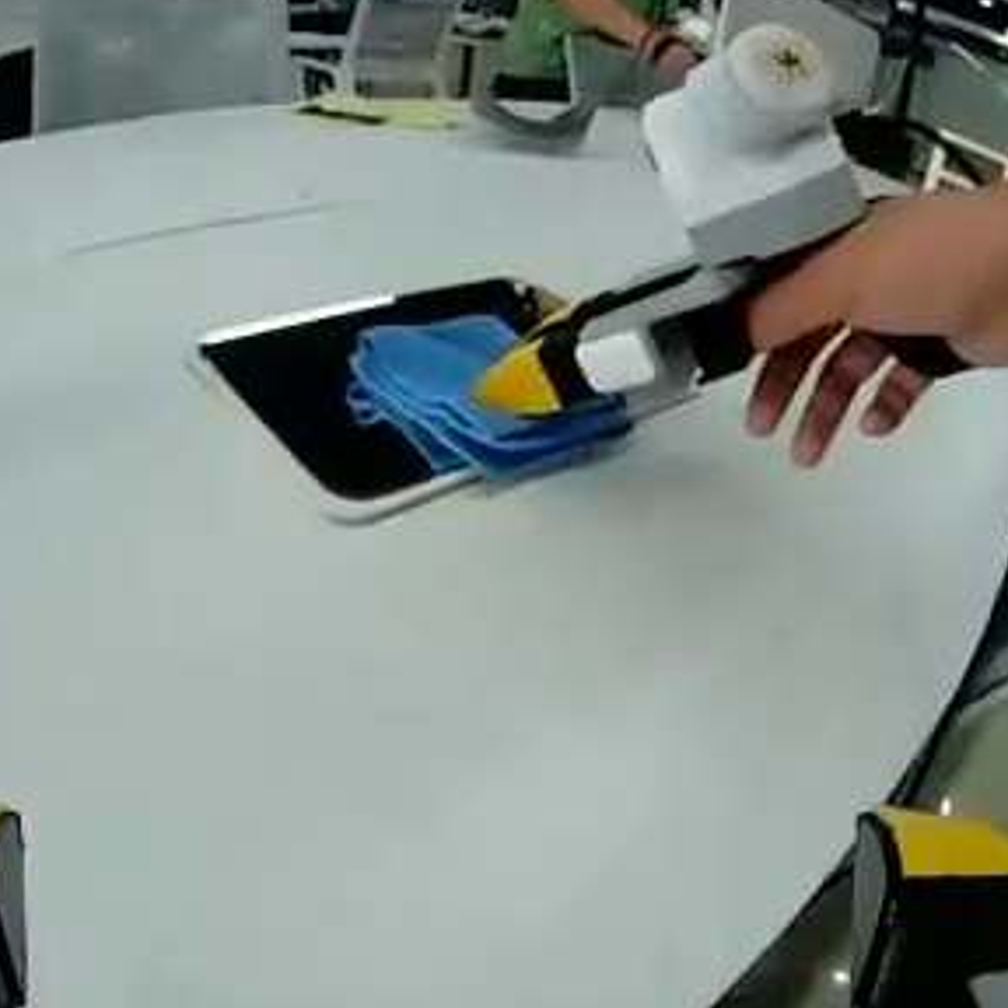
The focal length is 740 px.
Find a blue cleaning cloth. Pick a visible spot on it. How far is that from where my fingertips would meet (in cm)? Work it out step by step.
Where the fingertips would meet: at (397, 780), depth ~ 12.4 cm
Blue cleaning cloth: at (418, 376), depth ~ 34.3 cm
Forward = object depth - fingertip depth = 34.3 - 12.4 = 21.9 cm
Right of the fingertips ~ 0.5 cm
Down from the fingertips ~ -10.6 cm
Distance = sqrt(forward**2 + right**2 + down**2) = sqrt(21.9**2 + 0.5**2 + (-10.6)**2) = 24.3 cm
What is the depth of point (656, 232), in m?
0.66
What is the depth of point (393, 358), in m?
0.35
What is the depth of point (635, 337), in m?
0.26
